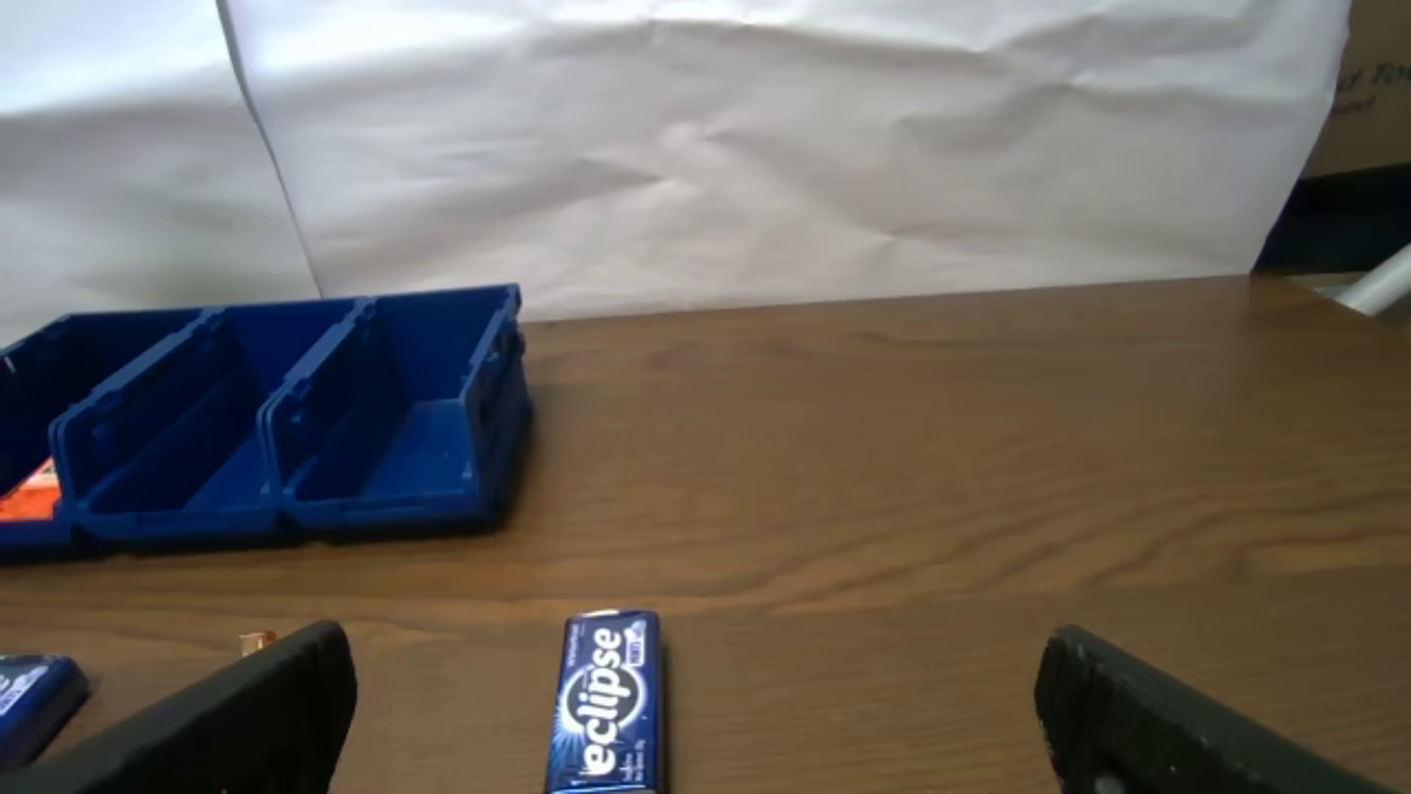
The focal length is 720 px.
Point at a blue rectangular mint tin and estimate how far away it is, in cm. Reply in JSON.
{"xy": [605, 748], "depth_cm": 24.7}
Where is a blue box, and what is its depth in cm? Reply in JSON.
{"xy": [400, 406], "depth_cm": 48.1}
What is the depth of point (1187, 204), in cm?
60.4
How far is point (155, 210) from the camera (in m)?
0.557
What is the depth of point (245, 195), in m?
0.552
